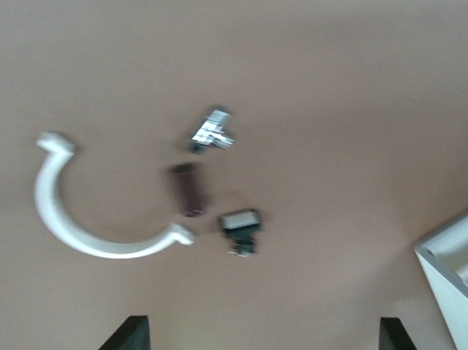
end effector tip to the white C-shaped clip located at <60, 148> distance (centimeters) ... 36.0
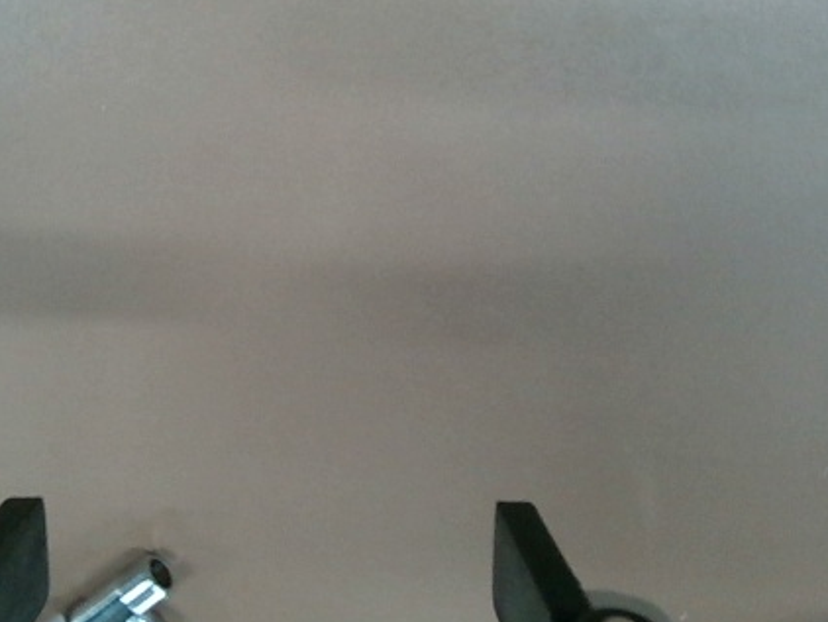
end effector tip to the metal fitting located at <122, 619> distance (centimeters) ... 20.0
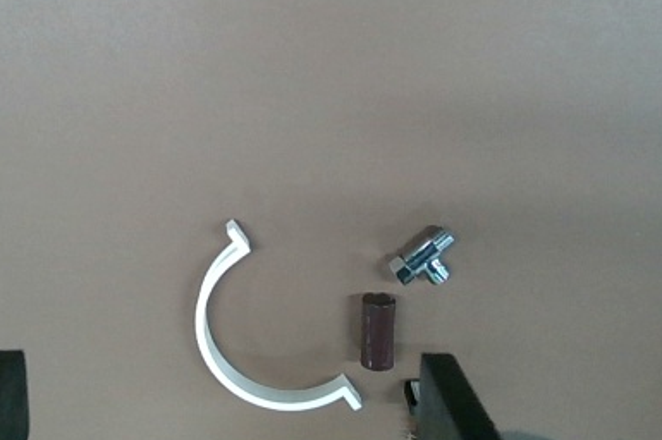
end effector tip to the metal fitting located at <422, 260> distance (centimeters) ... 43.4
